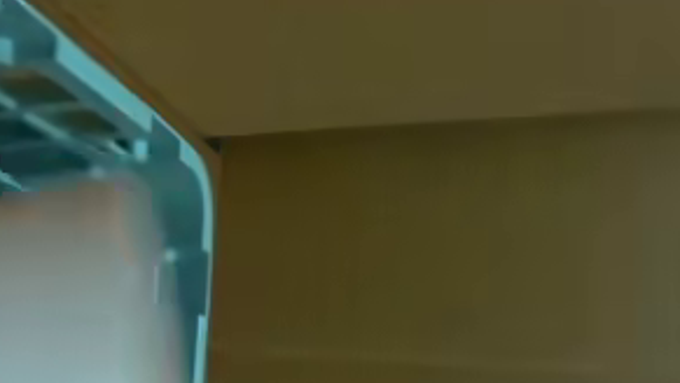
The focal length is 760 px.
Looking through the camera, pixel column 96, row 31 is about 434 mm away.
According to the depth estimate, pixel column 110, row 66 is 473 mm from the camera.
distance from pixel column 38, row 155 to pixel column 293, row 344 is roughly 315 mm
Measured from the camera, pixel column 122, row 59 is 466 mm away.
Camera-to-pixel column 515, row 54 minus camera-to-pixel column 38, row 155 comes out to 163 mm.
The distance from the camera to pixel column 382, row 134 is 605 mm.
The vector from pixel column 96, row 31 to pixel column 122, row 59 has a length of 34 mm.
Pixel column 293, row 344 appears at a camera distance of 576 mm.
